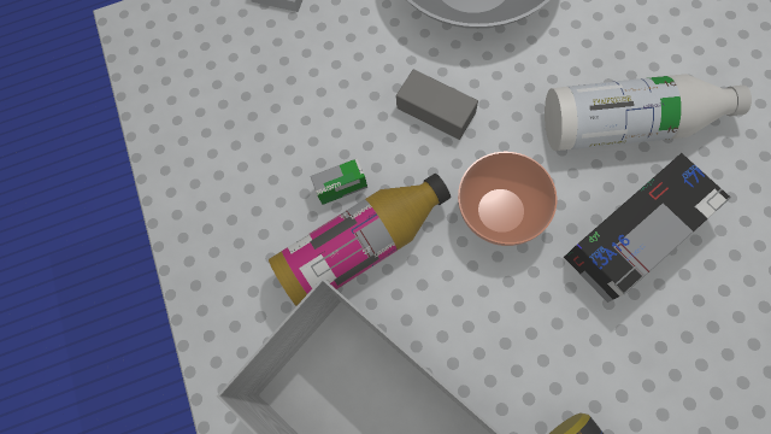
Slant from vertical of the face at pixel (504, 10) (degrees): 53
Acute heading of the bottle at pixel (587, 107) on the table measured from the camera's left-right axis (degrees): 5
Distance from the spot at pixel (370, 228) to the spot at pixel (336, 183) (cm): 7.1
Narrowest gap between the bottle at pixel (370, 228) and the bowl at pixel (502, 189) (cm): 0.8
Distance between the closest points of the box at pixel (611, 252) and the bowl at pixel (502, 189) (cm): 3.1
